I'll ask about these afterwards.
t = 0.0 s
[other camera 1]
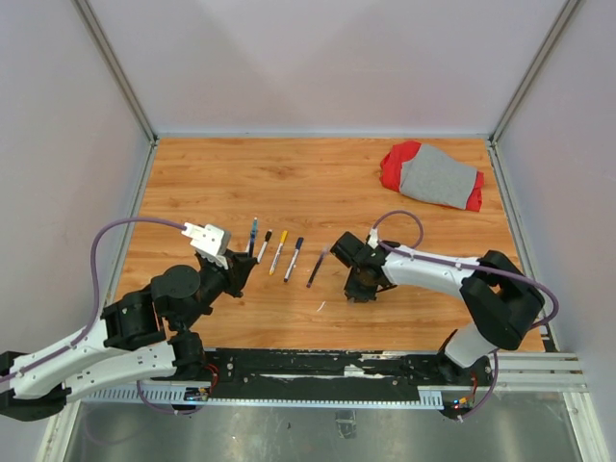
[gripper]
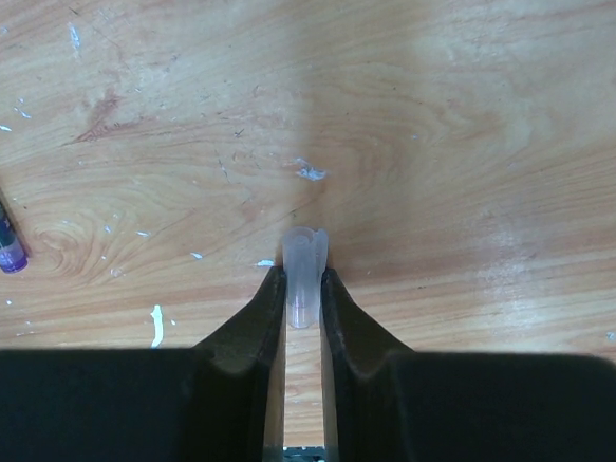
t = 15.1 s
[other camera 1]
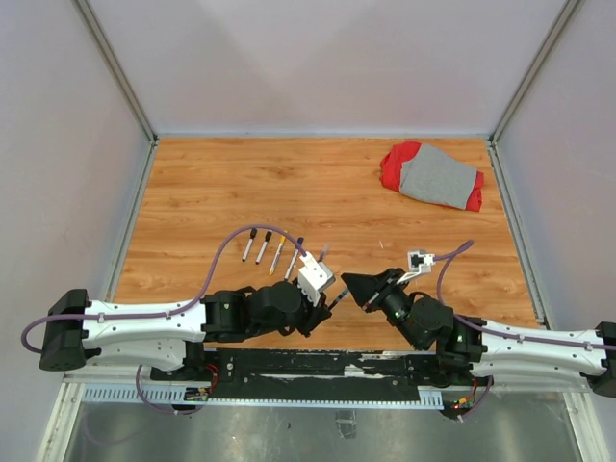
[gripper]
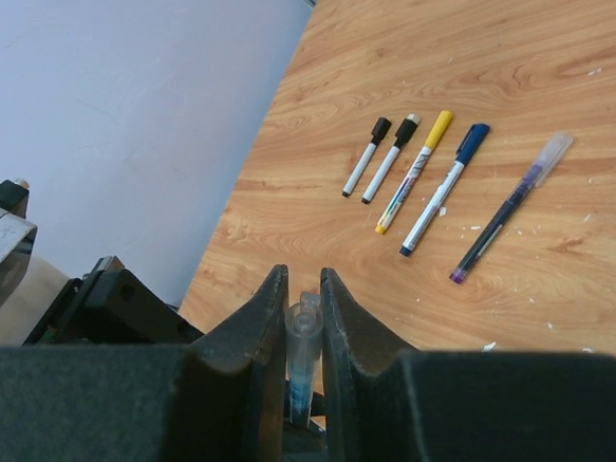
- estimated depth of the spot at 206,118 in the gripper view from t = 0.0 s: 119 mm
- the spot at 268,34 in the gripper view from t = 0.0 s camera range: 102 mm
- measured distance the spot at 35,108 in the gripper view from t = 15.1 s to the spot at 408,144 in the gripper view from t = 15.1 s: 578 mm
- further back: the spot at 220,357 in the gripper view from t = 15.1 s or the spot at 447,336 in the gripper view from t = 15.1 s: the spot at 447,336 in the gripper view from t = 15.1 s
